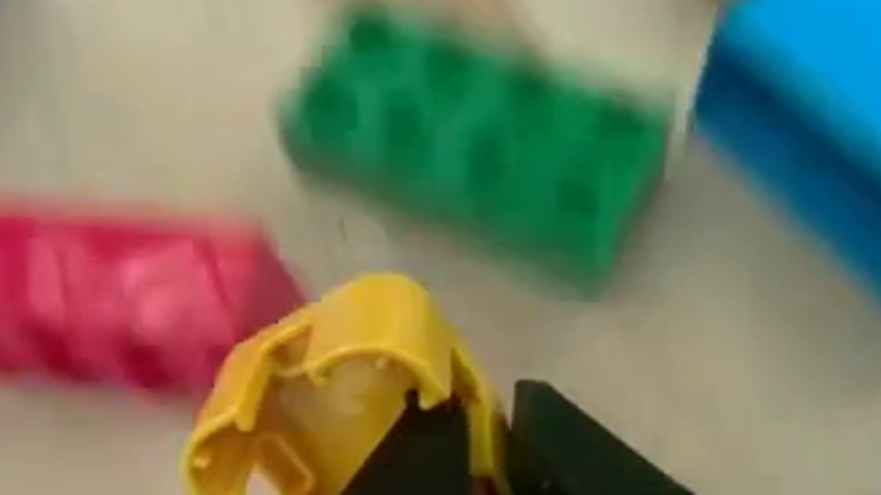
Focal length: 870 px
[request] How far does the green brick at (435, 119) extend at its longest?
[reply] 6.5 cm
[request] Is the green brick at (435, 119) small enough across to fit a 2 cm opening?
[reply] No
